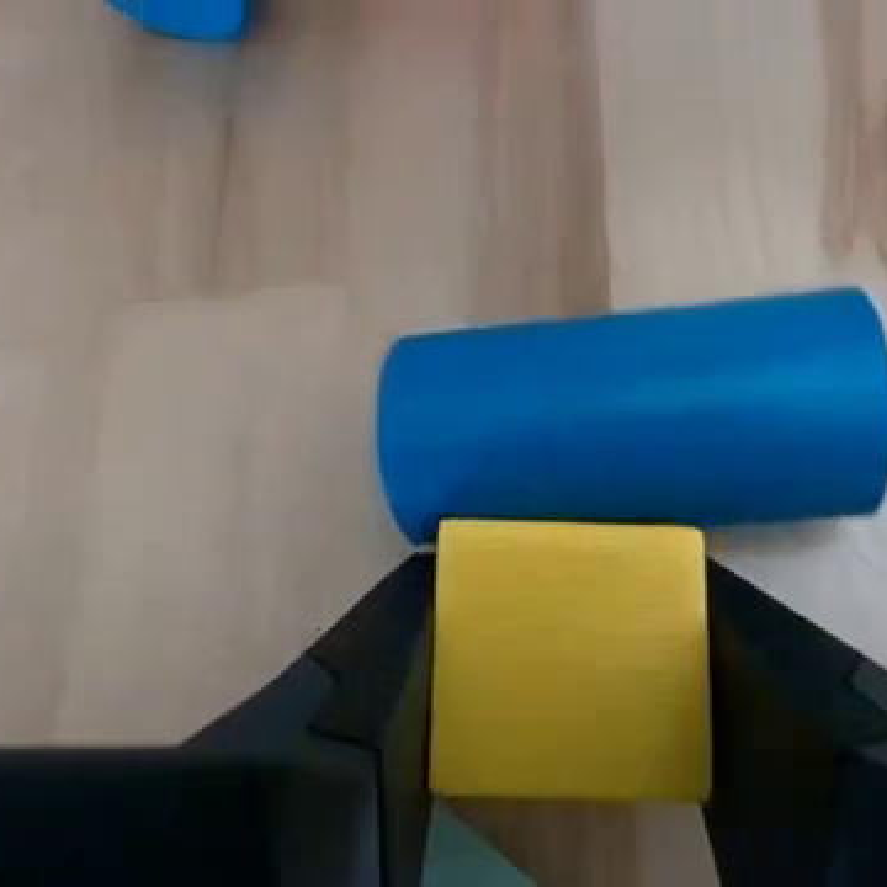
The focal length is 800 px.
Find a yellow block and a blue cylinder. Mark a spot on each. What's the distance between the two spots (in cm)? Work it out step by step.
Yellow block: at (570, 614), depth ≈ 8.7 cm
Blue cylinder: at (639, 442), depth ≈ 9.5 cm
Difference across the image ≈ 2.1 cm
Depth difference = 9.5 - 8.7 = 0.8 cm
Straight-line distance = sqrt(difference across the image^2 + depth difference^2) = sqrt(2.1^2 + 0.8^2) = 2.2 cm
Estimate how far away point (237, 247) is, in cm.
15.0
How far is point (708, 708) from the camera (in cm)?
8.4
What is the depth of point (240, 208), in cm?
15.2
